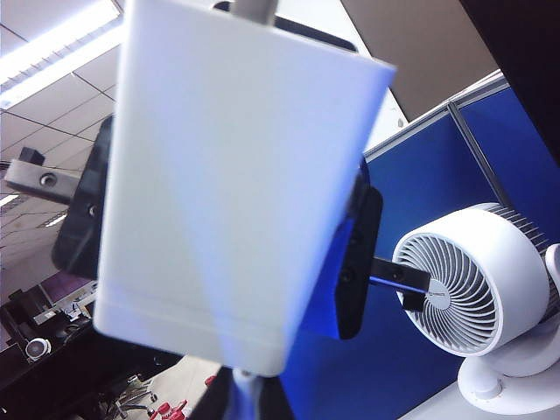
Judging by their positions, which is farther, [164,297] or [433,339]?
[433,339]

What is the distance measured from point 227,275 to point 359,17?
1938 millimetres

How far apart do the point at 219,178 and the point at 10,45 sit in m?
3.159

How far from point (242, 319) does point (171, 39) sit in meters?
0.052

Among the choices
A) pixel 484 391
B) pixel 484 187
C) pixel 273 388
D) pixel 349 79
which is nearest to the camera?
pixel 349 79

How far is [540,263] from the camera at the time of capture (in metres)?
0.548

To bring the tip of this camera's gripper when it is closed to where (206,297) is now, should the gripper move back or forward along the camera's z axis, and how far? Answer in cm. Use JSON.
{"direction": "back", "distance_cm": 1.8}

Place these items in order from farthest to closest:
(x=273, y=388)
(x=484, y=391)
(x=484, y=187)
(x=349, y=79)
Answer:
(x=484, y=187) > (x=484, y=391) > (x=273, y=388) > (x=349, y=79)

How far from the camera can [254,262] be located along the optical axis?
0.075 m

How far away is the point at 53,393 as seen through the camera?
1.006 ft

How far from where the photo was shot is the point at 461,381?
0.674 m

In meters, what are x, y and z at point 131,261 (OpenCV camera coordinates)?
(-0.029, 0.010, 0.076)

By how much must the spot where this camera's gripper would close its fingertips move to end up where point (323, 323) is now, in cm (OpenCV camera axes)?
(2.4, 0.7, 5.7)

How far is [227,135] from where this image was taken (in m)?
0.067

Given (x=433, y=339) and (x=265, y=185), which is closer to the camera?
(x=265, y=185)

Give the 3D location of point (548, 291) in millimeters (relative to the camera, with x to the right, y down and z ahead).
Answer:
(364, 115, 552)

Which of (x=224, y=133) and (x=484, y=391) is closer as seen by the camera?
(x=224, y=133)

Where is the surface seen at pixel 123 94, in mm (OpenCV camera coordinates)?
(-27, -19, 66)

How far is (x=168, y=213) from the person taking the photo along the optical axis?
73 millimetres

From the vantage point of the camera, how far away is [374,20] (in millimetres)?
1750

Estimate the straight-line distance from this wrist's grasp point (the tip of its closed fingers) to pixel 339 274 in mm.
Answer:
65

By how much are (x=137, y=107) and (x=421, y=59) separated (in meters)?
1.830

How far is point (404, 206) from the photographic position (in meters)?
0.748

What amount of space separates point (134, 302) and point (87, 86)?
3.496 metres

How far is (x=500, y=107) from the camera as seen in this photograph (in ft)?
2.144

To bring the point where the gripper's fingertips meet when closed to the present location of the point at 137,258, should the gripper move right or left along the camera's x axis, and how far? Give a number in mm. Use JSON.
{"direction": "left", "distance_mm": 19}

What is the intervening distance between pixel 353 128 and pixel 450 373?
81.5cm
